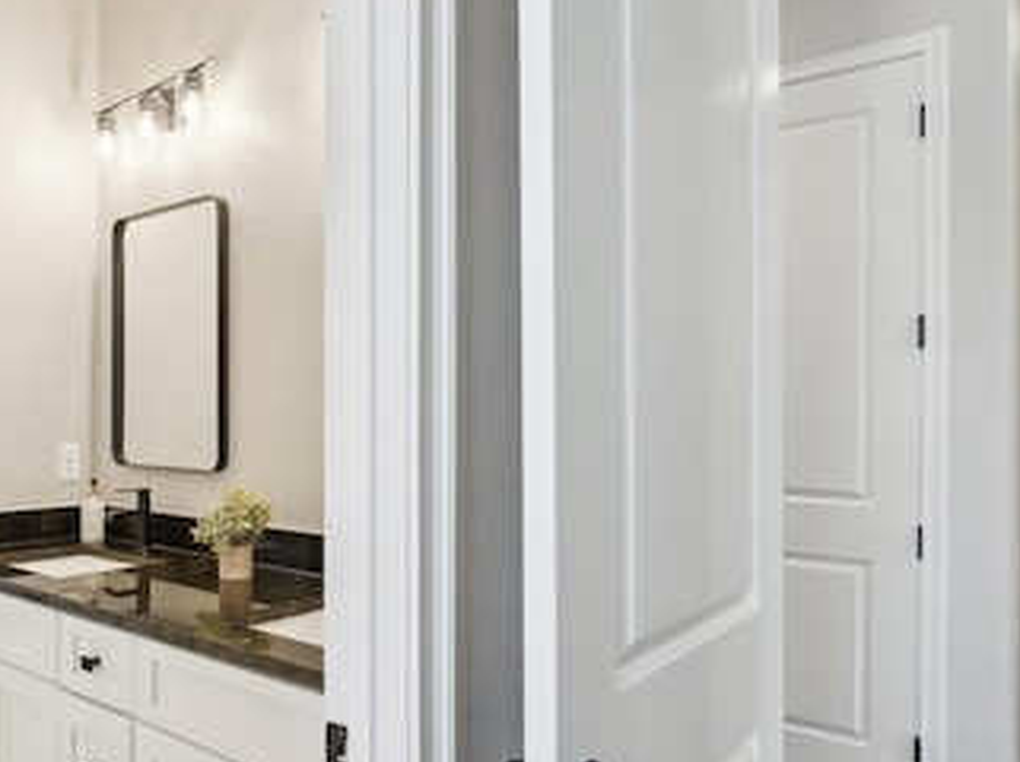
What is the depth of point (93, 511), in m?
2.834
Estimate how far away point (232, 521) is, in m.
2.046
